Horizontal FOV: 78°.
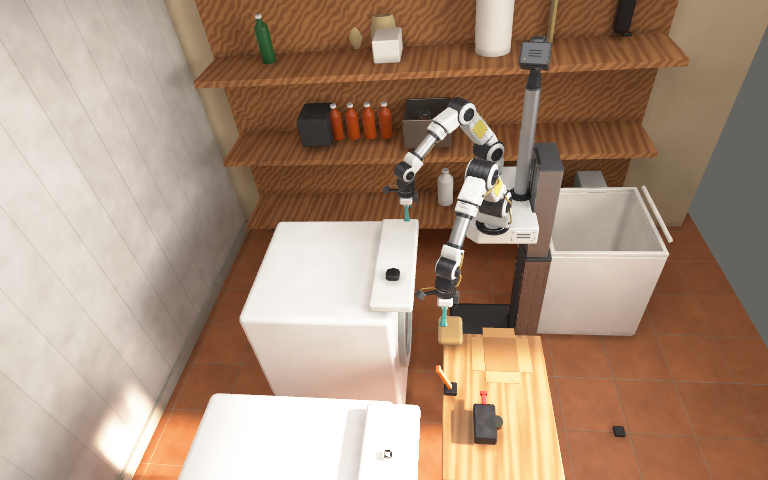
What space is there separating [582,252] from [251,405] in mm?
1675

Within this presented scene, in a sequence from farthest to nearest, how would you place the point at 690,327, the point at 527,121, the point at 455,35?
1. the point at 690,327
2. the point at 455,35
3. the point at 527,121

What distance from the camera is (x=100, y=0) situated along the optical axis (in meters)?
2.191

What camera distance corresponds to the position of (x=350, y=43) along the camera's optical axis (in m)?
2.659

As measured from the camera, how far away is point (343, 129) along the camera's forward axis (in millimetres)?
3031

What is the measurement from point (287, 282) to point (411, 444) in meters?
0.934

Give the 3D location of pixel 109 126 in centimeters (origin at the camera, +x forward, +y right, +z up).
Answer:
(225.0, -130.0, 53.8)

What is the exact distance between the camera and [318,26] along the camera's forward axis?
261.4cm

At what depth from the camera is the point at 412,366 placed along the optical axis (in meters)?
2.715

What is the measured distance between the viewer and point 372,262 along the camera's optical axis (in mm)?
2158

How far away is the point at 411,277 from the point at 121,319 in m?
1.463

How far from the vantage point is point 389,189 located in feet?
6.152

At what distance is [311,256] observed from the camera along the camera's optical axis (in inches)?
87.59

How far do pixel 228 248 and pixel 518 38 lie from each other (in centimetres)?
236.5

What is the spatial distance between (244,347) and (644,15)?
2876mm

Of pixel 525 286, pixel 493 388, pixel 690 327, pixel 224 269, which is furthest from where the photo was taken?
pixel 224 269

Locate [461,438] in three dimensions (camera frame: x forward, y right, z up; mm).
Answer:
(1675, 273, -700)

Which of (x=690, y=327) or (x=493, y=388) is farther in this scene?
(x=690, y=327)

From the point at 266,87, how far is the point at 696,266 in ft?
9.699

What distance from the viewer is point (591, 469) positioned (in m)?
2.218

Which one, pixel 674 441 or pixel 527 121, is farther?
pixel 674 441

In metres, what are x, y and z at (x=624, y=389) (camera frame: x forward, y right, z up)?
(2.495, 1.264, -0.786)

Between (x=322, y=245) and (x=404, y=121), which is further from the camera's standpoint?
(x=404, y=121)
